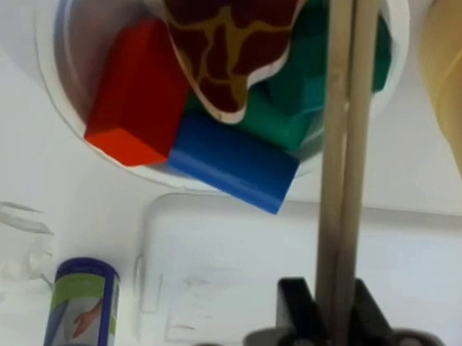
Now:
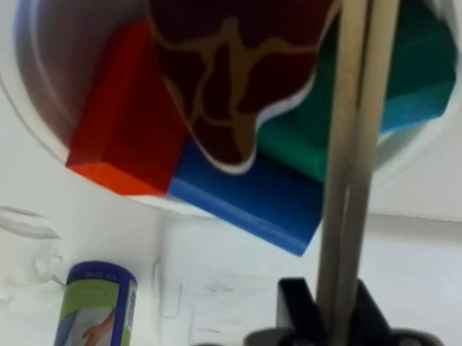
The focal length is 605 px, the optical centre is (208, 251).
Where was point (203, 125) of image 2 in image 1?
[207, 84]
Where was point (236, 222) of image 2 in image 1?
[222, 185]
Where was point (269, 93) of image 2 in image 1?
[256, 61]
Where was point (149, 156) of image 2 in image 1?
[155, 126]
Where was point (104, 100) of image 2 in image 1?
[116, 83]
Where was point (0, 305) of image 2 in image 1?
out of view
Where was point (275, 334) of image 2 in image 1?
on the gripper
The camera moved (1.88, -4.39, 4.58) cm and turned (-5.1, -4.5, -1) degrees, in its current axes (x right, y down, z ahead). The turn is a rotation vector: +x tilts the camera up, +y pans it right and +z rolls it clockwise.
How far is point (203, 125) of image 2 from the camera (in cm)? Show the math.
Match in image 1: (207, 84)
Lens distortion: small
Without the rotation = (207, 84) rotated by (5.1, 4.5, 1) degrees = (259, 24)
Parallax in y = 24 - 125 = -101 px
Pixels from centre = 24 - 251 = -227 px
Depth = (focal length * move down - pixels from centre * move ahead) / parallax = (605 * (-4.39) - (-227) * 4.58) / (-101) = (-2655.95 - (-1039.66)) / (-101) = -1616.29 / (-101) = 16.0 cm
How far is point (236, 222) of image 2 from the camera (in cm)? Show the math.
Match in image 1: (222, 185)
Lens distortion: small
Without the rotation = (222, 185) rotated by (5.1, 4.5, 1) degrees = (272, 130)
Parallax in y = 130 - 222 = -92 px
Pixels from centre = 130 - 251 = -121 px
Depth = (focal length * move down - pixels from centre * move ahead) / parallax = (605 * (-4.39) - (-121) * 4.58) / (-92) = (-2655.95 - (-554.18)) / (-92) = -2101.77 / (-92) = 22.8 cm
